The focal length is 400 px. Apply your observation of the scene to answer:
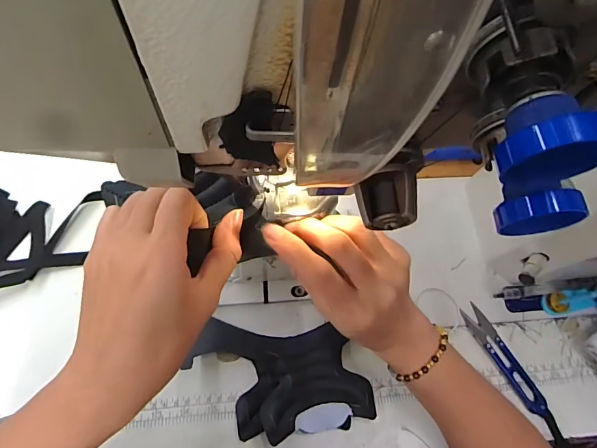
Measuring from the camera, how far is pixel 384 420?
397 mm

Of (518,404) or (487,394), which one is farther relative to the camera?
(518,404)

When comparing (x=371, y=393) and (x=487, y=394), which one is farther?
(x=371, y=393)

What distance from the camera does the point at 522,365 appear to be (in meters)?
0.434

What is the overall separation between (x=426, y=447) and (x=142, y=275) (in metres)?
0.333

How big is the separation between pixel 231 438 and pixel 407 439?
16.8cm

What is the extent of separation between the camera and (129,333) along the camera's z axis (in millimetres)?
205

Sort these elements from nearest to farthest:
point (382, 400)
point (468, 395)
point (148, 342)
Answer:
point (148, 342) < point (468, 395) < point (382, 400)

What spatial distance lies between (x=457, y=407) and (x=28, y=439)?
289 mm

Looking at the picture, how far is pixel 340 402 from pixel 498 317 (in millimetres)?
211

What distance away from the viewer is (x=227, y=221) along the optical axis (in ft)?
0.797

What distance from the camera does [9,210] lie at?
461mm

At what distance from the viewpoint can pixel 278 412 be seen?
37.0cm

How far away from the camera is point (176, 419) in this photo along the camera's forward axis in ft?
1.266

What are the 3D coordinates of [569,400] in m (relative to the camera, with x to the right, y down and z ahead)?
(0.286, 0.186, 0.422)

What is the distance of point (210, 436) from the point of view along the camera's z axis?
0.381 m

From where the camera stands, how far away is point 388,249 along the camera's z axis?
0.829 feet

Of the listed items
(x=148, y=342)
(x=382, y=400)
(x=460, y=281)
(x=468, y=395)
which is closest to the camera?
(x=148, y=342)

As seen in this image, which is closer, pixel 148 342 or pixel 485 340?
pixel 148 342

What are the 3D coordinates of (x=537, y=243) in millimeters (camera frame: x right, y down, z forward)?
(243, 20, 404)

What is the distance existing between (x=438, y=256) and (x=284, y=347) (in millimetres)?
209

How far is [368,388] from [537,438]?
144 millimetres

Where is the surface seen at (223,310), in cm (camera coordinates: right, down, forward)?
(-7.7, 9.0, 41.9)
